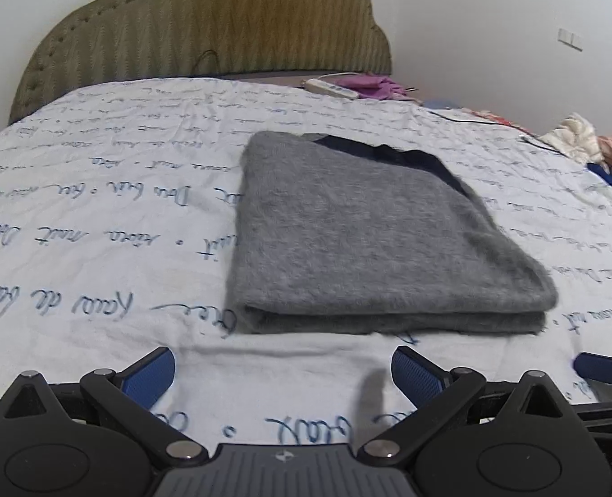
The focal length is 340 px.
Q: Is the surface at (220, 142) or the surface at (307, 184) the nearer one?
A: surface at (307, 184)
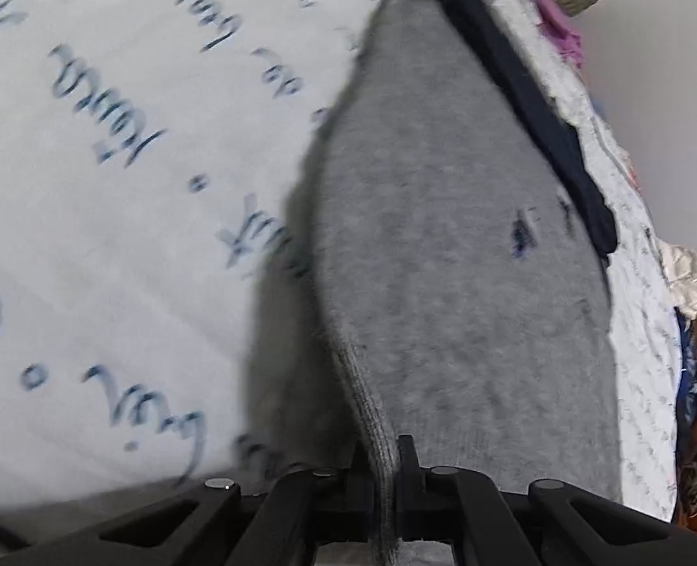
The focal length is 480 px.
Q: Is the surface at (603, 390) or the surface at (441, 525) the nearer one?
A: surface at (441, 525)
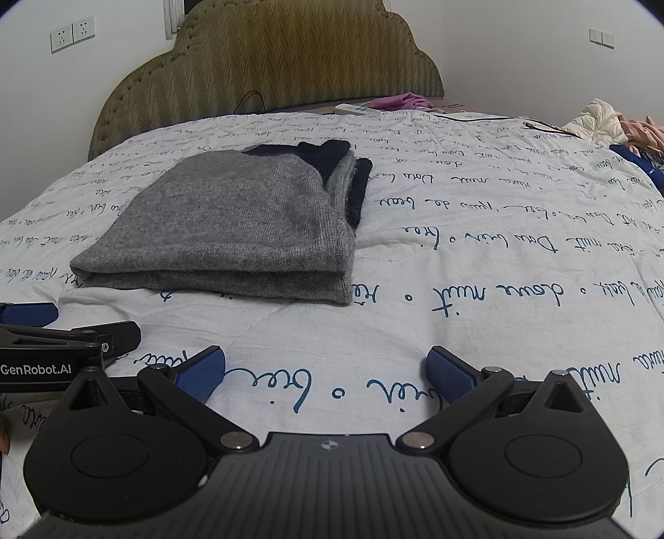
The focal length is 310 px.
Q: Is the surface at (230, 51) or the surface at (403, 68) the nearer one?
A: surface at (230, 51)
